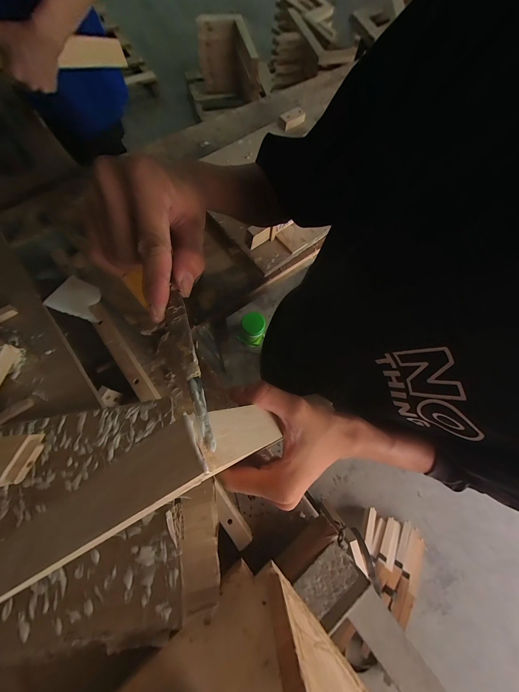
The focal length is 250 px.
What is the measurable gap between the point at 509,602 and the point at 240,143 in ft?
7.74

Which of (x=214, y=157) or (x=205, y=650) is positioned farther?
(x=214, y=157)

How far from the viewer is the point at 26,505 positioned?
0.37 meters

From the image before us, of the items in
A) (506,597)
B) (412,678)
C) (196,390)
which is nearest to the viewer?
(196,390)

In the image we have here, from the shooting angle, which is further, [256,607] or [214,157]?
[214,157]

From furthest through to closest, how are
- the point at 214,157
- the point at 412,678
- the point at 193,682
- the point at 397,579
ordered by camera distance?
the point at 397,579
the point at 214,157
the point at 412,678
the point at 193,682

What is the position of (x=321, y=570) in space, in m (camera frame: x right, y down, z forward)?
(0.107, 0.384, 0.425)

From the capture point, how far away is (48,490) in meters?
0.37

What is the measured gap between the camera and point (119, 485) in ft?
0.42

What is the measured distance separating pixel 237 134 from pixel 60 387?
0.97 m

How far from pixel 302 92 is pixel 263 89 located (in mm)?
1484

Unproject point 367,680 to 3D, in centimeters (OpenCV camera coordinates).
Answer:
(46.2, 143.5, 106.5)

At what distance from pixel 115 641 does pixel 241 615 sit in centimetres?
15.7

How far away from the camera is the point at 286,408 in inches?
7.31

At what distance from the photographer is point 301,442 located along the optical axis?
185 mm

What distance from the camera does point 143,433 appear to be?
382 millimetres

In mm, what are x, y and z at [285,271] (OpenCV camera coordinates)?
(75, -211, 705)

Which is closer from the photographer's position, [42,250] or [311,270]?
[311,270]

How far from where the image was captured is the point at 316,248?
722 millimetres

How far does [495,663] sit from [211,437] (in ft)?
6.62

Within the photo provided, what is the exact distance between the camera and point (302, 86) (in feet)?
3.30

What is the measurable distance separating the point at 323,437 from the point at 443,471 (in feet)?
0.66

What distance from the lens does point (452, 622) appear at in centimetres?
117.6
